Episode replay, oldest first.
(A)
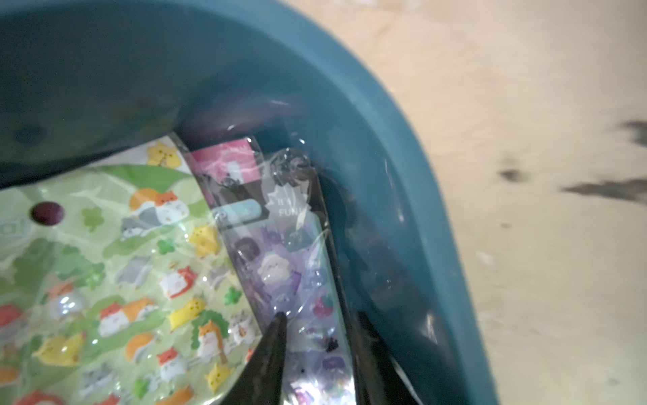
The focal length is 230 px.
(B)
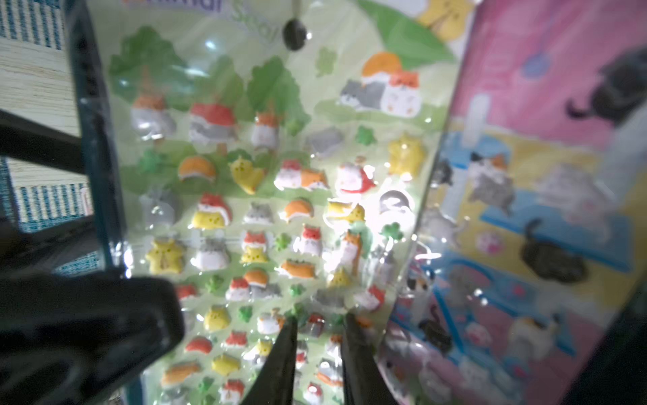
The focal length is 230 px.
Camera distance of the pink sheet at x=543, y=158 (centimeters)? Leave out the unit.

5.1

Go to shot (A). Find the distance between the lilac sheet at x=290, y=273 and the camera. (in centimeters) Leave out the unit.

9.5

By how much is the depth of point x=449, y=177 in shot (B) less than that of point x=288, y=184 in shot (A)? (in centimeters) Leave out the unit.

3.2

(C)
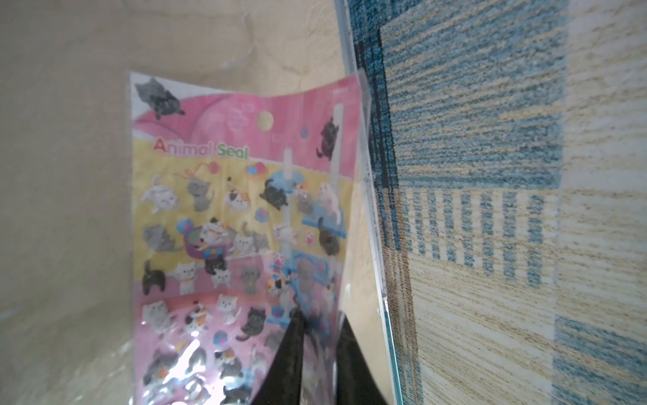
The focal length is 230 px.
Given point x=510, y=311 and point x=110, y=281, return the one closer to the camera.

point x=110, y=281

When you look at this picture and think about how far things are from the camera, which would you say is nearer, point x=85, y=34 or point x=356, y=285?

point x=85, y=34

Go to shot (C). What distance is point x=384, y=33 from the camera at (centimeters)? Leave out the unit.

18.5

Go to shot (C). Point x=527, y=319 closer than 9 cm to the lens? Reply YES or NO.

NO

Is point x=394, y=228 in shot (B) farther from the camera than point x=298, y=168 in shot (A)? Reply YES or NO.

NO

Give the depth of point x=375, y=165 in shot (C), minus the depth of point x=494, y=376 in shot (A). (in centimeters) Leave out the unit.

14.1

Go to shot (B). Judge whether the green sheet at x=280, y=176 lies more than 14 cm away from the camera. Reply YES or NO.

NO

